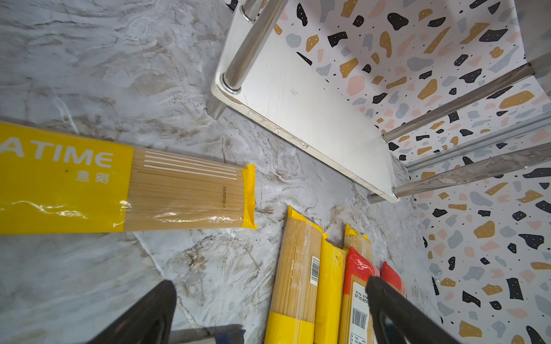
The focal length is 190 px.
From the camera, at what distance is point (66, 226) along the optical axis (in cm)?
16.5

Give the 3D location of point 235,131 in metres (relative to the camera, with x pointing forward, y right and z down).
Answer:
(0.323, -0.061, -0.076)

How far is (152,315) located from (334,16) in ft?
1.88

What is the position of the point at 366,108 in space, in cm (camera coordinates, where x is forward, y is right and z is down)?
(64.2, 31.4, -22.4)

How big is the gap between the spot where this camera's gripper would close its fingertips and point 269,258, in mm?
207

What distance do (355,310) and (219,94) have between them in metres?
0.36

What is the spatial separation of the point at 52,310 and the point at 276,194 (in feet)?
0.89

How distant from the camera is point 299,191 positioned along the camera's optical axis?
375 mm

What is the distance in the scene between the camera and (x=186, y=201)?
0.725 feet

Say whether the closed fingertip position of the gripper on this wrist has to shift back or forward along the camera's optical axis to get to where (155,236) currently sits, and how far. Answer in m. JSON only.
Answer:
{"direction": "forward", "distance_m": 0.120}

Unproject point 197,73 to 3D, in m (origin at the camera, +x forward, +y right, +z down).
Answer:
(0.310, -0.121, -0.162)

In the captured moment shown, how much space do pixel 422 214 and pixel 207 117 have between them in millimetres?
878

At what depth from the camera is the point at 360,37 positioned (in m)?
0.47

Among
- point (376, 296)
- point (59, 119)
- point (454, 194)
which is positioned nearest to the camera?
point (376, 296)

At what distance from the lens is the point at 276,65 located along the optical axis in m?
0.34

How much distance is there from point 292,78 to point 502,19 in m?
0.48

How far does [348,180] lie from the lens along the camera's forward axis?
1.633 feet

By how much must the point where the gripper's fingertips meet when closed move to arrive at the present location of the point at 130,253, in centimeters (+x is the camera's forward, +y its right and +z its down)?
(10.4, -14.4, 1.8)

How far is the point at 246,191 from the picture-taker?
0.928 ft

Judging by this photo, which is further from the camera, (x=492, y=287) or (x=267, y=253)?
(x=492, y=287)

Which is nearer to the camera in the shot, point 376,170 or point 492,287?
point 376,170

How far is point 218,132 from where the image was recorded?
0.30m

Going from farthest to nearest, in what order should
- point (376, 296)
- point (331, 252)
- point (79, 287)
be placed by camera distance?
point (331, 252), point (79, 287), point (376, 296)

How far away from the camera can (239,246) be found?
269 millimetres

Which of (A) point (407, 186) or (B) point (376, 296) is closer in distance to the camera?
(B) point (376, 296)

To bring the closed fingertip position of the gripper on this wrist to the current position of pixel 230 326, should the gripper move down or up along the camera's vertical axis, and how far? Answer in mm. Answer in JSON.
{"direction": "down", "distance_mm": 113}
